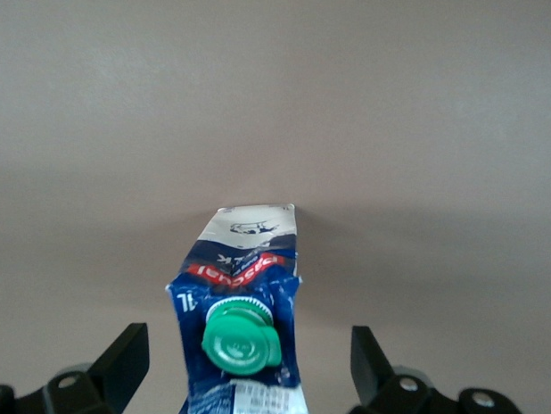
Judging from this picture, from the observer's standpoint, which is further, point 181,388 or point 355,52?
point 181,388

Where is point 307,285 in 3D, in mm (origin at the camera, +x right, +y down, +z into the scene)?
(32, 79, 349)

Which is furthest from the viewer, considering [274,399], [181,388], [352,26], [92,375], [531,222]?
[181,388]

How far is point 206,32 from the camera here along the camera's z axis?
30.5cm

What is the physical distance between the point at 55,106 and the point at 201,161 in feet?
0.47

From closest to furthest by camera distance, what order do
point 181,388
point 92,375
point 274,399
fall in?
point 92,375
point 274,399
point 181,388

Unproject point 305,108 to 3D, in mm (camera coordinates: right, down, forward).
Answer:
(27, -90, 316)

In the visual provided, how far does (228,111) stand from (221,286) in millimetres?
200

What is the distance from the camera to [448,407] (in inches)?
3.94

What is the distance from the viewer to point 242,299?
154 millimetres

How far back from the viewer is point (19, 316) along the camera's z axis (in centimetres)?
36.2

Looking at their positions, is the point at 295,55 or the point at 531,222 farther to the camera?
the point at 531,222

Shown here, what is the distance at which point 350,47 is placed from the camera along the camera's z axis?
12.02 inches

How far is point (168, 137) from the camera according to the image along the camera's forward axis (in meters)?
0.32

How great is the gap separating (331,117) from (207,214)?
0.15 meters

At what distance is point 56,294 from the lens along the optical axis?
0.36 m

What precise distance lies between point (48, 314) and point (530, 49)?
0.53m

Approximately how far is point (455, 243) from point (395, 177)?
3.57 inches

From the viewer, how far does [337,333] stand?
35.8 centimetres

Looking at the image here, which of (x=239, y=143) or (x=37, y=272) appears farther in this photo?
(x=37, y=272)

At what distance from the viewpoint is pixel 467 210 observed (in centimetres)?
33.1

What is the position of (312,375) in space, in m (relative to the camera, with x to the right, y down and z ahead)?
(0.040, 0.181, 0.368)

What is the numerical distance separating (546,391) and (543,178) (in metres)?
0.23
